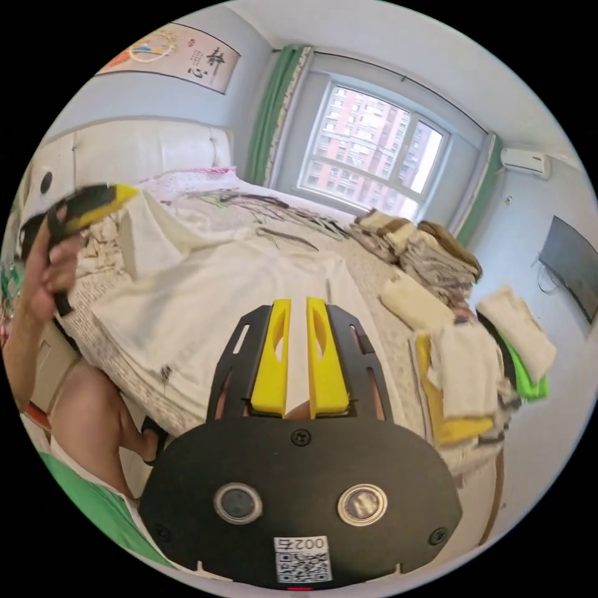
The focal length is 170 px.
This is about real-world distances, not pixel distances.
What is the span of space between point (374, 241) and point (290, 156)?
2.14m

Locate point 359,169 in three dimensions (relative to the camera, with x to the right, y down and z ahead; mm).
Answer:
(875, -2020, 2092)

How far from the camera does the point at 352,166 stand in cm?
207.8

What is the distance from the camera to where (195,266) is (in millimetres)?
477

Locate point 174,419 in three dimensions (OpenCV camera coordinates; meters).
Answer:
(-0.225, 0.206, 0.218)

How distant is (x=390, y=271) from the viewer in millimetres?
842

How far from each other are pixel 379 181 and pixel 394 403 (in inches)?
116.22

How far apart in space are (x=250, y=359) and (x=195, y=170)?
1840mm

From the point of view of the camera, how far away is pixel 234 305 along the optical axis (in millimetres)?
408

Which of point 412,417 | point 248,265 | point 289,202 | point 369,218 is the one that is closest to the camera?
point 412,417

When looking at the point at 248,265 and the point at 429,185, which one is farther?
the point at 429,185

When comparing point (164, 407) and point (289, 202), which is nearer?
point (164, 407)

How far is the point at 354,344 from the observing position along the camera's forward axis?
0.08 m

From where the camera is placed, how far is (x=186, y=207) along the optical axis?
32.82 inches

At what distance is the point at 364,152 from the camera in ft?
6.24

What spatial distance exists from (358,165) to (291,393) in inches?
117.14

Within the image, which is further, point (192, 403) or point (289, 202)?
point (289, 202)

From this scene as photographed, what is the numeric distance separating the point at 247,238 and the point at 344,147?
2492 millimetres

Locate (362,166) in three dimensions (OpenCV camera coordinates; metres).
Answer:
(0.928, -2.058, 2.048)

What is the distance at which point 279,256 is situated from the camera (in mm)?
644

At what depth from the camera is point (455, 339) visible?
325mm

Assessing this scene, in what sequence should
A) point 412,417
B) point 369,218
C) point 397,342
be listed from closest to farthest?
point 412,417 → point 397,342 → point 369,218

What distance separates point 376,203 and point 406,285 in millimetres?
2517
